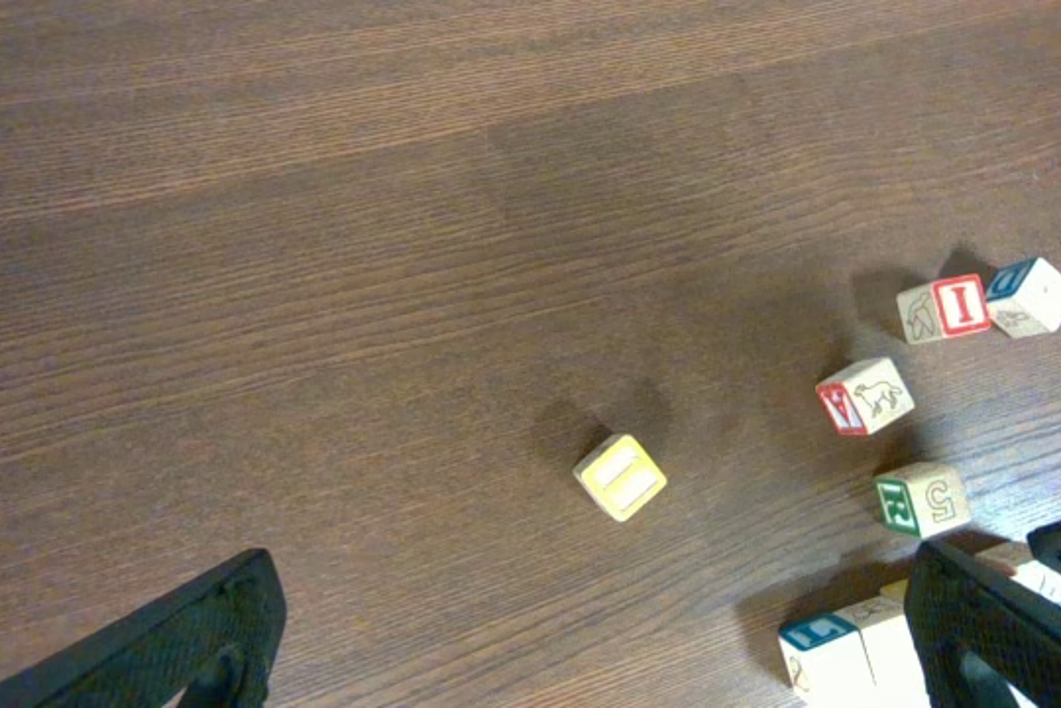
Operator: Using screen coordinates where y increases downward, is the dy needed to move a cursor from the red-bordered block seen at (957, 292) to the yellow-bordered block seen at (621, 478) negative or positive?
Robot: positive
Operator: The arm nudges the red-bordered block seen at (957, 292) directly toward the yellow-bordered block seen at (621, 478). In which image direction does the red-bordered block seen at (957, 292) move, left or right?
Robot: left
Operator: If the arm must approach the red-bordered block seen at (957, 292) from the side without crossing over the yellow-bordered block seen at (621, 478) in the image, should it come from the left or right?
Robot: right
